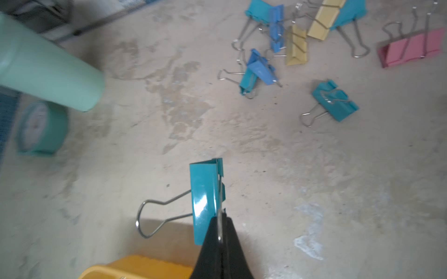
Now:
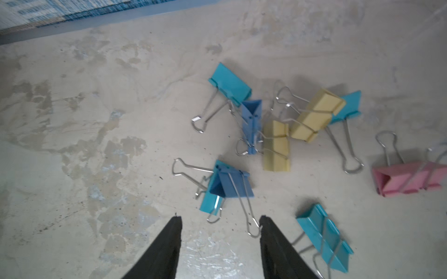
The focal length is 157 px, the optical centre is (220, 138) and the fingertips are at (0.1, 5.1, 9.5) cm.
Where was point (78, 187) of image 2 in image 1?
[155, 97]
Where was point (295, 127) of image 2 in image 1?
[310, 25]
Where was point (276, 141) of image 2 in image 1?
[295, 36]
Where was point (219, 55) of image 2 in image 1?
out of view
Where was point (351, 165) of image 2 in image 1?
[359, 51]
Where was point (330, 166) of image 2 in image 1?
[341, 55]
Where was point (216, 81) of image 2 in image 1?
[250, 11]
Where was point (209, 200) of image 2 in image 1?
[246, 79]
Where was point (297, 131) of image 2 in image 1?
[311, 28]
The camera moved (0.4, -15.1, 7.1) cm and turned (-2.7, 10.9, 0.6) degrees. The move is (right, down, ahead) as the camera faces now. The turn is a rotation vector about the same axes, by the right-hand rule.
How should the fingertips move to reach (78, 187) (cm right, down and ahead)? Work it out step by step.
In image 1: (155, 97)
Lens distortion: small, but non-square pixels can throw off triangulation
Estimated depth ≈ 21.3 cm
Right of the camera ≈ -19.4 cm
Down from the camera ≈ 6.2 cm
Offset = (right, down, depth) - fingertips = (-19.4, 6.2, 21.3) - (0.1, 5.1, 9.5) = (-19.5, 1.1, 11.8) cm
Is that point where the fingertips would close? no
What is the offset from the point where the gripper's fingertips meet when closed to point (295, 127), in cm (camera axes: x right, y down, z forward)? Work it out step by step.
In image 1: (310, 25)
Lens distortion: small, but non-square pixels can throw off triangulation
Estimated depth ≈ 16.8 cm
Right of the camera = (x - centre x) × depth / focal length = (295 - 220) × 16.8 / 157 = 8.0 cm
Down from the camera = (y - centre y) × depth / focal length = (127 - 138) × 16.8 / 157 = -1.2 cm
Offset = (right, down, depth) - fingertips = (8.0, -1.2, 16.8) - (0.1, 5.1, 9.5) = (7.9, -6.3, 7.3) cm
Is that point where the fingertips would close? no
